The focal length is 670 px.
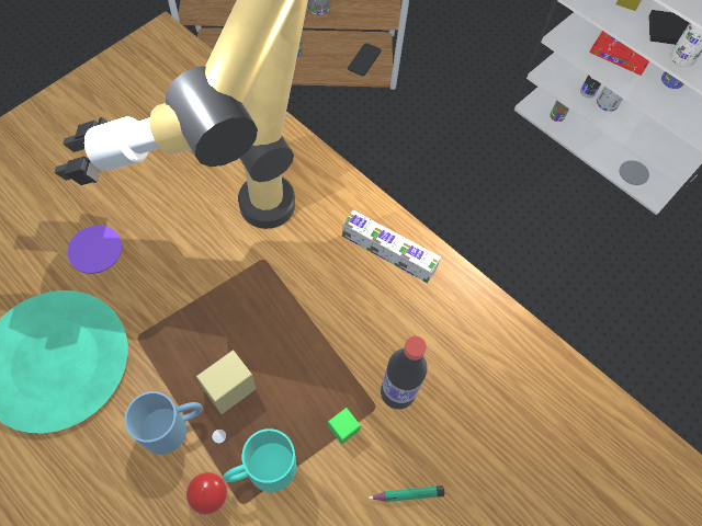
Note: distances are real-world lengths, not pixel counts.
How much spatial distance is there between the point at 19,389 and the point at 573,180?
1.86m

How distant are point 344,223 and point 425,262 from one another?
164 millimetres

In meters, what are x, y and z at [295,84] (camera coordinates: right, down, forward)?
(-0.204, -0.657, 2.472)

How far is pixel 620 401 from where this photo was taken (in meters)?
1.17

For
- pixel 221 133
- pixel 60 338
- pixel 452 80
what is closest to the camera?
pixel 221 133

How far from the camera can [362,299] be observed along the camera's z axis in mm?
1230

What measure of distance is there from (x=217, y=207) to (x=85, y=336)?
1.132 feet

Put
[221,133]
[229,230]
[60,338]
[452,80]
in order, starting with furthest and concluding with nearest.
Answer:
[452,80]
[229,230]
[60,338]
[221,133]

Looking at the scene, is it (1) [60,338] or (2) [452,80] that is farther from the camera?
(2) [452,80]

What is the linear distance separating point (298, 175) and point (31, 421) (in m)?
0.66

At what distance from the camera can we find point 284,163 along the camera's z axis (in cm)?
113.9

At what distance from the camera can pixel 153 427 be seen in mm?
1101

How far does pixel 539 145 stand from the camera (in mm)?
2394

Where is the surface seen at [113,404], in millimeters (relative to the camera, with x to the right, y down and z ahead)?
(-401, 240, 1121)

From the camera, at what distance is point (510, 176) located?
91.65 inches

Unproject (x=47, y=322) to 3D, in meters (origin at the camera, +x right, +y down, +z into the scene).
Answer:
(-0.540, 0.106, 1.177)

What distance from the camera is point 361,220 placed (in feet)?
4.10

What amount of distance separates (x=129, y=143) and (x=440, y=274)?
0.63 m

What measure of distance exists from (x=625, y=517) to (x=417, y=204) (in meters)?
1.34

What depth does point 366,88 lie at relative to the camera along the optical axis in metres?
2.48

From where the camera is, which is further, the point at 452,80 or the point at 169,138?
the point at 452,80

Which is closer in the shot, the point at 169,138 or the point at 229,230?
the point at 169,138

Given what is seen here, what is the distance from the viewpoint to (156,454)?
1086 millimetres
